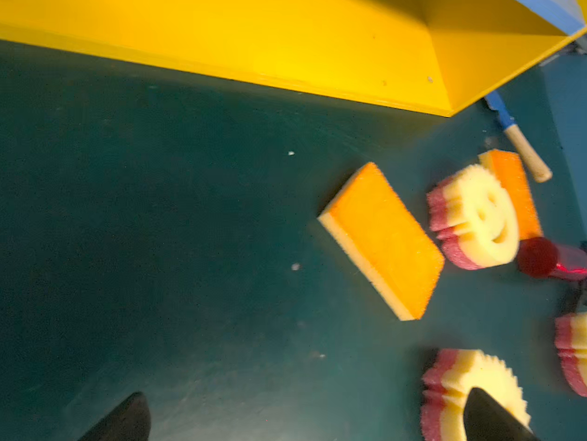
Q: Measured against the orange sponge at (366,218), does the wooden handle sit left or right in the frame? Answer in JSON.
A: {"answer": "right"}
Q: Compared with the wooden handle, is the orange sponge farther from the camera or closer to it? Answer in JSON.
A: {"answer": "closer"}
